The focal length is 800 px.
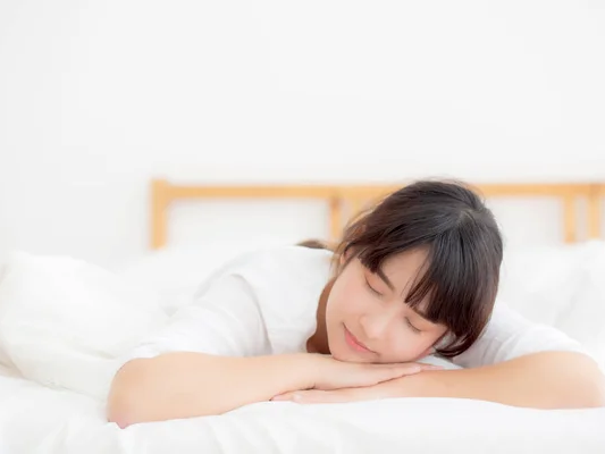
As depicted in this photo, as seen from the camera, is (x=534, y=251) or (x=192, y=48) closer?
(x=534, y=251)

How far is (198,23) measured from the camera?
2.30m

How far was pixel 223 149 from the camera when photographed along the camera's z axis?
228cm

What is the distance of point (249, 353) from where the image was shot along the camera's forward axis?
111 centimetres

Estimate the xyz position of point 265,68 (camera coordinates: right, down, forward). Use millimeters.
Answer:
(-108, -458, 2309)

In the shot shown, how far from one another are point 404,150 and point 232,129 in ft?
1.64

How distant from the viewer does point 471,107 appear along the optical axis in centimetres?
230

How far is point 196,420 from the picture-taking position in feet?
2.59

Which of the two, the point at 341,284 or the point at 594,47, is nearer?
the point at 341,284

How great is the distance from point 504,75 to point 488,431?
1726mm

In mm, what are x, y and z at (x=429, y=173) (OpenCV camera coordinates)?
(366, -155, 2297)

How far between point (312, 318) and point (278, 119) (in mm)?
1250

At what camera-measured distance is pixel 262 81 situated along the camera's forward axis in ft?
7.56

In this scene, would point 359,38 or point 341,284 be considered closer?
point 341,284

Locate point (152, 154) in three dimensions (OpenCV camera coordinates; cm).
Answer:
(-43, -21, 228)

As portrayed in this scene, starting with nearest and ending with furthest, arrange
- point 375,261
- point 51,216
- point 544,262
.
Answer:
point 375,261
point 544,262
point 51,216

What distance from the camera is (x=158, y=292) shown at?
1.63m

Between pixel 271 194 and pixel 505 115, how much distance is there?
0.71m

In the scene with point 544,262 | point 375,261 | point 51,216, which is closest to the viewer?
point 375,261

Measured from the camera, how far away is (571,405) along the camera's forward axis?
0.93 meters

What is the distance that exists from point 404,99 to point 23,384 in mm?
1546

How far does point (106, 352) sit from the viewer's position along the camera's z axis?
112cm

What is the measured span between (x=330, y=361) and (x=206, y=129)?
4.63ft
